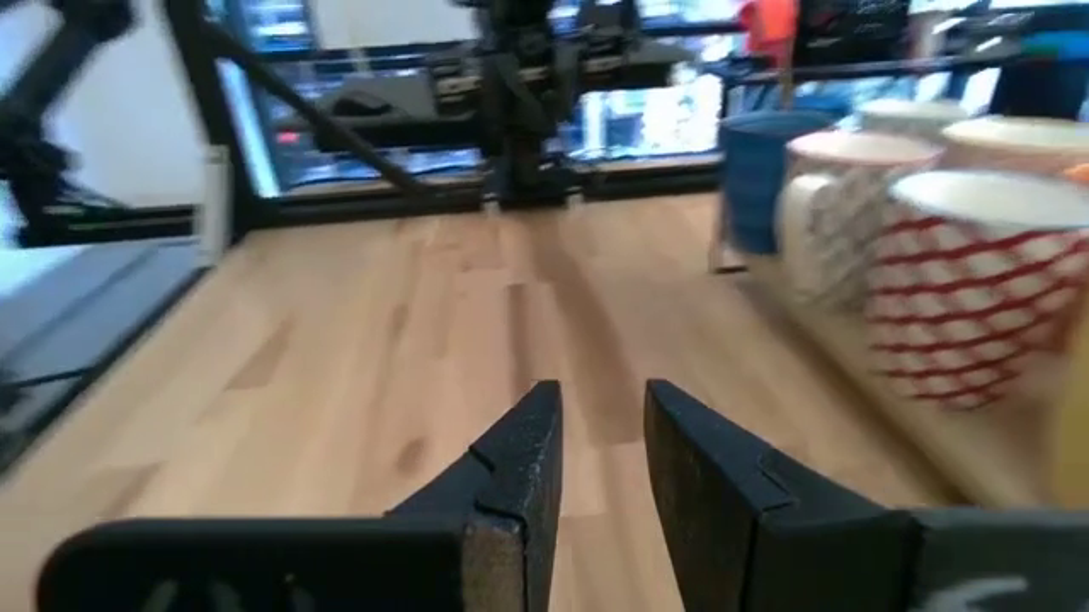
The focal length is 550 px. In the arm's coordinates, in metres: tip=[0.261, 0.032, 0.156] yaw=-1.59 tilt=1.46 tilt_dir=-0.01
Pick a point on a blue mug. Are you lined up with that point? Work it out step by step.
Blue mug: at (754, 133)
Going straight down, the gripper lands: below the picture
Offset right in the picture: about 0.136 m
Offset up in the picture: about 0.335 m
Picture right, in the arm's axes = (cos(yaw), sin(yaw)) = (cos(-1.59), sin(-1.59)) = (-0.019, -1.000)
Picture up, in the arm's axes = (-sin(yaw), cos(yaw)) = (1.000, -0.019)
Move = offset right * picture right + offset up * picture up = 0.136 * (-0.019, -1.000) + 0.335 * (1.000, -0.019) = (0.332, -0.142) m
New position = tip + move = (0.261, 0.032) + (0.332, -0.142) = (0.593, -0.110) m
Distance to move = sqrt(0.332^2 + (-0.142)^2) = 0.361 m
Lined up (within 0.02 m)? 0.361 >= 0.02, so no
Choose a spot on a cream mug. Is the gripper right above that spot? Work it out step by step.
Cream mug: at (844, 162)
Going straight down, the gripper lands: below the picture
Offset right in the picture: about 0.159 m
Offset up in the picture: about 0.240 m
Picture right, in the arm's axes = (cos(yaw), sin(yaw)) = (cos(-1.59), sin(-1.59)) = (-0.019, -1.000)
Picture up, in the arm's axes = (-sin(yaw), cos(yaw)) = (1.000, -0.019)
Move = offset right * picture right + offset up * picture up = 0.159 * (-0.019, -1.000) + 0.240 * (1.000, -0.019) = (0.237, -0.164) m
New position = tip + move = (0.261, 0.032) + (0.237, -0.164) = (0.498, -0.132) m
Distance to move = sqrt(0.237^2 + (-0.164)^2) = 0.288 m
Lined up (within 0.02 m)? 0.288 >= 0.02, so no
